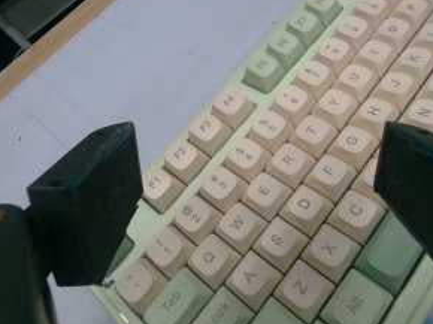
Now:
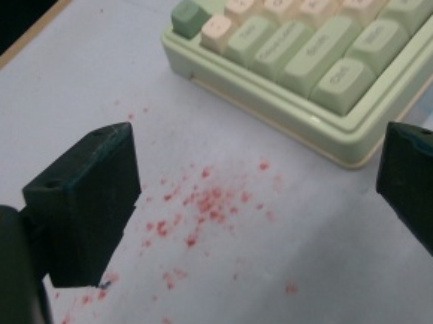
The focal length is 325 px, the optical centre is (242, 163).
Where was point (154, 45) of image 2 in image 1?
hidden
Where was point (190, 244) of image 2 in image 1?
out of view
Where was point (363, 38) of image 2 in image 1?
out of view
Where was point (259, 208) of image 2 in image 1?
out of view
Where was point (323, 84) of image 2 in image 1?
out of view
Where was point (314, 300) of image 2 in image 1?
out of view
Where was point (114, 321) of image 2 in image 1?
out of view
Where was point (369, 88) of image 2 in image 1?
out of view
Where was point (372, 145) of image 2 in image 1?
out of view
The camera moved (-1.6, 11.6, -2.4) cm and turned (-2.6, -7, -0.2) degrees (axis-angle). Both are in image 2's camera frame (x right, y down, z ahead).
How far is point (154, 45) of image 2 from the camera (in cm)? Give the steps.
Match in image 1: hidden, so can't triangulate
Depth by eye ≈ 25.1 cm
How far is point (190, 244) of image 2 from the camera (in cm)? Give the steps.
Match in image 1: out of view, so can't triangulate
Depth by eye ≈ 15.4 cm
